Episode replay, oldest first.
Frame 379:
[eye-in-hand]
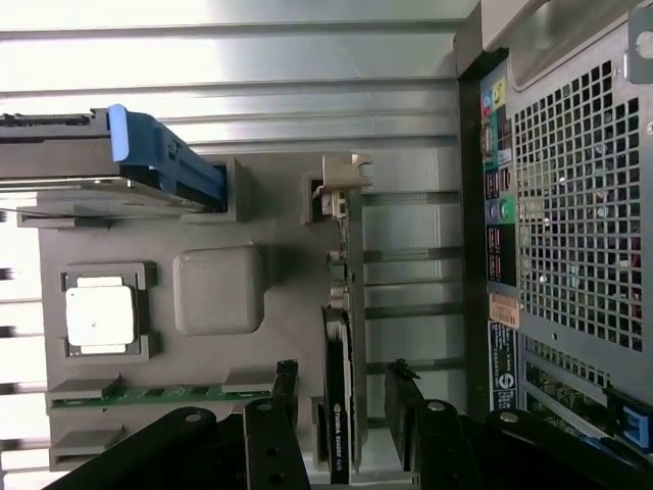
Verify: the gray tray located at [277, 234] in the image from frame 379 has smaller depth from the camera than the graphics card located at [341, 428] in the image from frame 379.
no
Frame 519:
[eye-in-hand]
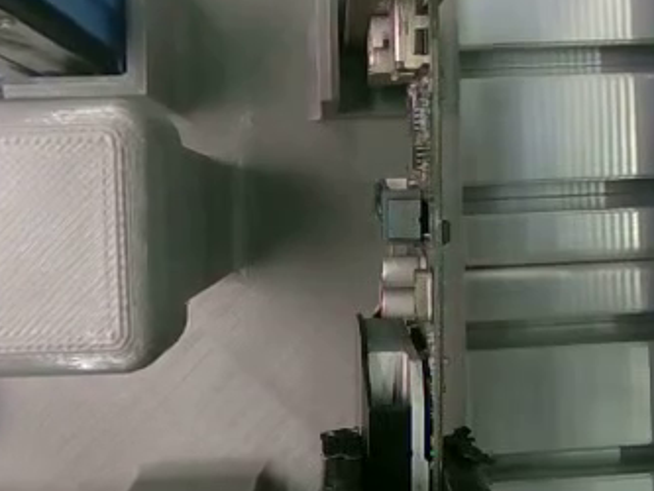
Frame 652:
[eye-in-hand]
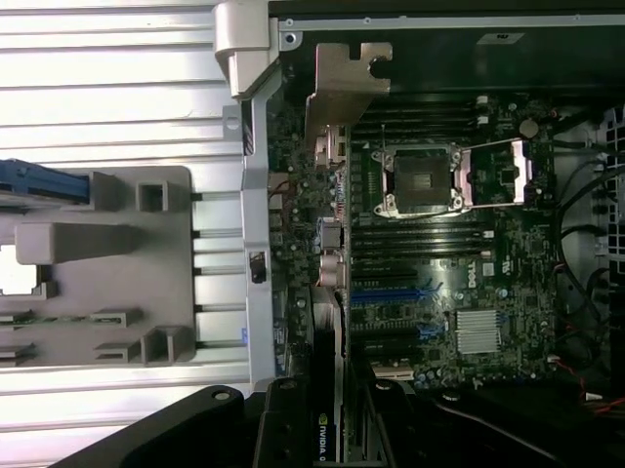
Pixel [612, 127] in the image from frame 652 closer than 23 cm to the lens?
no
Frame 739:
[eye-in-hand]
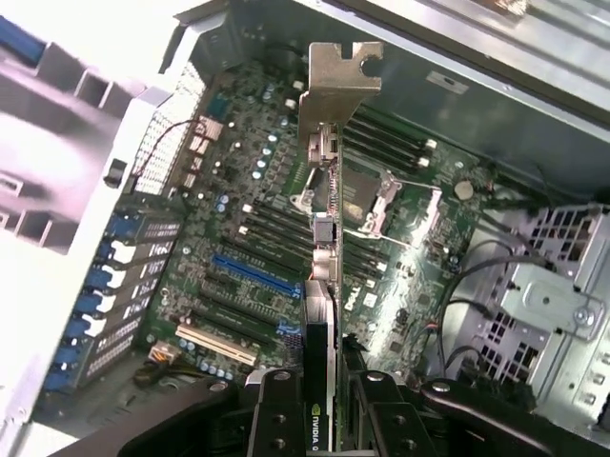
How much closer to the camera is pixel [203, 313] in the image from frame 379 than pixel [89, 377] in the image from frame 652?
27.9 cm
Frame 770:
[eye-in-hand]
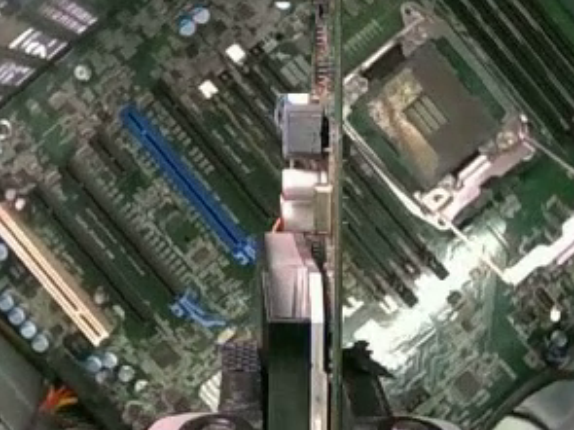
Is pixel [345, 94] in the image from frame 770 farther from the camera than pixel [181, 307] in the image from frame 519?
yes
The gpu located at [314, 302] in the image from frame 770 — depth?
around 13.8 cm
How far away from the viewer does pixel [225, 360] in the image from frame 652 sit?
around 41.5 cm
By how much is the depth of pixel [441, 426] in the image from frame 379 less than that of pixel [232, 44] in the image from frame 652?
14.9 cm
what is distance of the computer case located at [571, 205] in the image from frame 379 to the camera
around 18.1 cm
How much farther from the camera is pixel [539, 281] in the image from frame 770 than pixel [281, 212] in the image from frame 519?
18.6 cm
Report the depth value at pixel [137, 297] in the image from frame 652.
around 40.7 cm
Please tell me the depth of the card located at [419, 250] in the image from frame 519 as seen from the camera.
around 14.8 cm
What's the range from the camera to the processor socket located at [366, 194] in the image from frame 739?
around 39.2 cm
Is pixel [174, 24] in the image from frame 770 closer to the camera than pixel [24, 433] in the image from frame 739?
no
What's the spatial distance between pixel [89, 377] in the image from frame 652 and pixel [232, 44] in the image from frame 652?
around 37.7 cm
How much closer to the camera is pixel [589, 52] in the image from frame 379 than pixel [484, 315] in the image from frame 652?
23.6 cm
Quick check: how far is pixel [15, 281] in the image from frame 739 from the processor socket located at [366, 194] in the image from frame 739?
around 39.2 cm
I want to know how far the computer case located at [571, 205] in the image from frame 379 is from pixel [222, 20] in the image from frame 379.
around 24.6 cm
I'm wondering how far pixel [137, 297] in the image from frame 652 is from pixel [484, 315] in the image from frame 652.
around 36.6 cm
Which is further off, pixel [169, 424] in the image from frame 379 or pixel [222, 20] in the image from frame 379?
pixel [222, 20] in the image from frame 379
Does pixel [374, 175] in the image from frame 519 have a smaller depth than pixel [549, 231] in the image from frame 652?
yes
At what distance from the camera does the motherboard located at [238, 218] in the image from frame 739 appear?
around 39.1 cm
